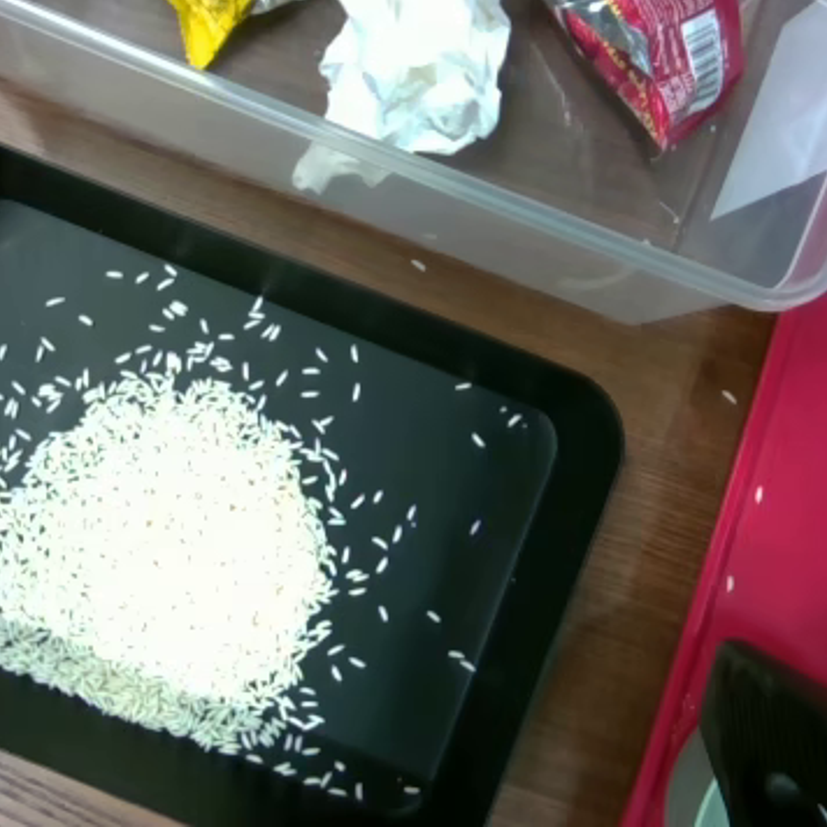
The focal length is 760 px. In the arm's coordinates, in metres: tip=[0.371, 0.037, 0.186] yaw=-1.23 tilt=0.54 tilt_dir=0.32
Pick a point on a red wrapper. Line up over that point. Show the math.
Red wrapper: pixel (656, 38)
Going straight down, the gripper lands at: (333, 543)
Offset right in the image ≈ 0.106 m
Offset up in the image ≈ 0.174 m
Image right, in the arm's axes = (cos(yaw), sin(yaw)) = (cos(-1.23), sin(-1.23)) = (0.334, -0.942)
Image up, in the arm's axes = (-sin(yaw), cos(yaw)) = (0.942, 0.334)
Move = offset right × image right + offset up × image up = 0.106 × (0.334, -0.942) + 0.174 × (0.942, 0.334) = (0.199, -0.042) m
New position = tip + move = (0.371, 0.037) + (0.199, -0.042) = (0.570, -0.005) m
Length of the move = √(0.199² + (-0.042)²) = 0.203 m
Lined up before the move (within 0.02 m)? 0.203 ≥ 0.02, so no
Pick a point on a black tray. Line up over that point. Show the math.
Black tray: pixel (423, 730)
Going straight down, the gripper lands at: (333, 543)
Offset right in the image ≈ 0.034 m
Offset up in the image ≈ -0.071 m
Image right, in the arm's axes = (cos(yaw), sin(yaw)) = (cos(-1.23), sin(-1.23)) = (0.334, -0.942)
Image up, in the arm's axes = (-sin(yaw), cos(yaw)) = (0.942, 0.334)
Move = offset right × image right + offset up × image up = 0.034 × (0.334, -0.942) + (-0.071) × (0.942, 0.334) = (-0.056, -0.056) m
New position = tip + move = (0.371, 0.037) + (-0.056, -0.056) = (0.315, -0.019) m
Length of the move = √((-0.056)² + (-0.056)²) = 0.079 m
Lined up before the move (within 0.02 m)? 0.079 ≥ 0.02, so no
